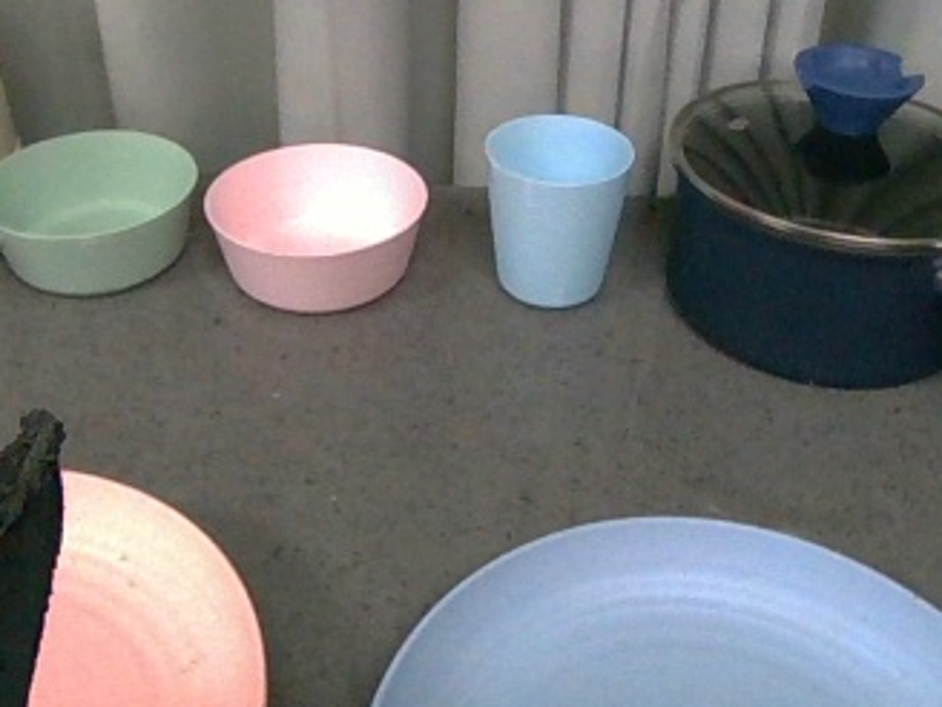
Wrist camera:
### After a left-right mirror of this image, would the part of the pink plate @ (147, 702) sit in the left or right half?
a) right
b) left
a

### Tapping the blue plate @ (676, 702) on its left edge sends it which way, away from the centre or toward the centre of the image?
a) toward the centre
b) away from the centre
b

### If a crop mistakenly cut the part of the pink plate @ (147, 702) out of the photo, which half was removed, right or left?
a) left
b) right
a

